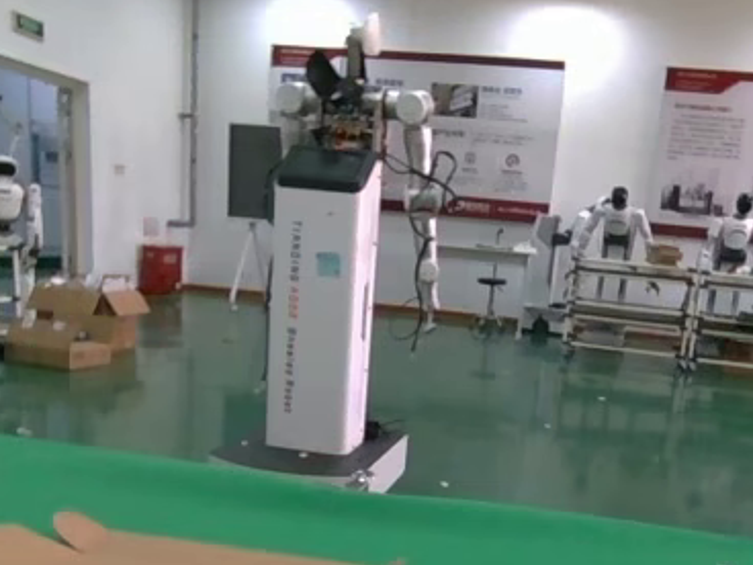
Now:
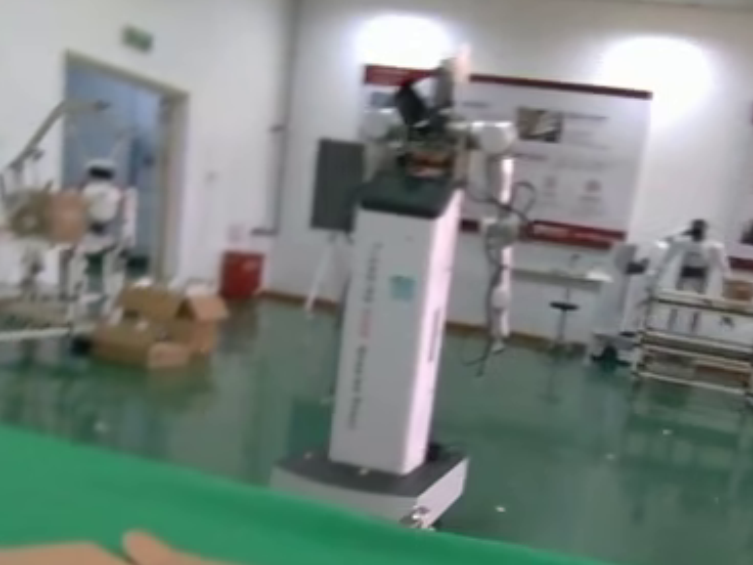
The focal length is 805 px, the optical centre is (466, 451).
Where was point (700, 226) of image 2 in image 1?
[621, 193]
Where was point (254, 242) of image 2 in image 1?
[171, 235]
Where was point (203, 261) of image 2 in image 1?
[118, 256]
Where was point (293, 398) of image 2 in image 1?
[224, 390]
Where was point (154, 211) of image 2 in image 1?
[62, 209]
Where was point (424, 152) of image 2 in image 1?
[340, 125]
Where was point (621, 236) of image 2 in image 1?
[543, 208]
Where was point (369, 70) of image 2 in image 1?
[277, 51]
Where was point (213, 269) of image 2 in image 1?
[130, 264]
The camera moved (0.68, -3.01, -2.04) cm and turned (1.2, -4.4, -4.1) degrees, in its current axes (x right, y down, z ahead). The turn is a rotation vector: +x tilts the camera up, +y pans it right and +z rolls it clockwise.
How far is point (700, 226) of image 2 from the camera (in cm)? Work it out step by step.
Same point in image 1: (621, 193)
Lens distortion: small
With the camera's turn undone = (621, 193) rotated by (-1.2, 4.4, 4.1) degrees = (703, 221)
Disparity in y = 221 - 226 = -5 px, too small to triangulate
Depth ≈ 642.3 cm
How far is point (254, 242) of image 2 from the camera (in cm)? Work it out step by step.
Same point in image 1: (171, 235)
Lens distortion: small
With the camera's turn undone = (171, 235) rotated by (-1.2, 4.4, 4.1) degrees = (256, 240)
Disparity in x = 256 - 254 = 2 px, too small to triangulate
Depth ≈ 738.1 cm
